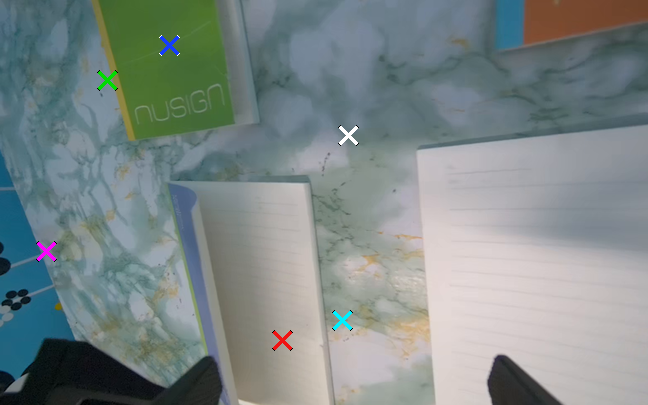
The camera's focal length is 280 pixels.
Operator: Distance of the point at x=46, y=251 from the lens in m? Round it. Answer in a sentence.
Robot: The depth of the point at x=46, y=251 is 0.43 metres.
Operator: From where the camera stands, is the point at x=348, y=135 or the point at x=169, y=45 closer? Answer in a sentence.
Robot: Measured from the camera, the closer of the point at x=348, y=135 and the point at x=169, y=45 is the point at x=348, y=135.
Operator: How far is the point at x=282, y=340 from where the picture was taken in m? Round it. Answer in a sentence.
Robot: The scene depth at the point at x=282, y=340 is 0.22 metres.
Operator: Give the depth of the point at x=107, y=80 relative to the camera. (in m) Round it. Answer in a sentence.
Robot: The depth of the point at x=107, y=80 is 0.26 metres.
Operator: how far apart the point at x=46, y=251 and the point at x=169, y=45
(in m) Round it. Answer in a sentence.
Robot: The real-world distance between the point at x=46, y=251 and the point at x=169, y=45 is approximately 0.40 metres.
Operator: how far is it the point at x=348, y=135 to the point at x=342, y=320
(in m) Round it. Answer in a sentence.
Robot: The point at x=342, y=320 lies at a distance from the point at x=348, y=135 of about 0.11 metres.
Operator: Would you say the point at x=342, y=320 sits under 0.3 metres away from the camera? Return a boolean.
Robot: True
